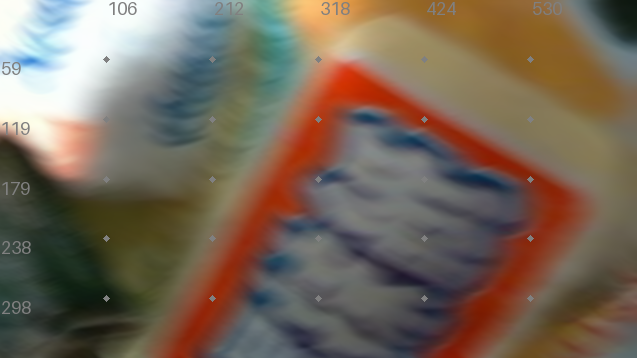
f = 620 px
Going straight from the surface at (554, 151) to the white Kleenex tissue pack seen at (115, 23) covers 5.8 cm.
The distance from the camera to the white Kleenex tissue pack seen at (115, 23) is 8.2 cm.
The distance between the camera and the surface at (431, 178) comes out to 7.7 cm.
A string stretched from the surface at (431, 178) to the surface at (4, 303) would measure 5.8 cm.
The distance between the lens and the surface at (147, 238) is 9.2 cm.
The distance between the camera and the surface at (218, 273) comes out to 8.5 cm.
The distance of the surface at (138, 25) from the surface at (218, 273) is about 3.5 cm.
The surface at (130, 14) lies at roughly 8.1 cm from the camera.
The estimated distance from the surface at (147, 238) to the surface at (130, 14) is 3.3 cm.
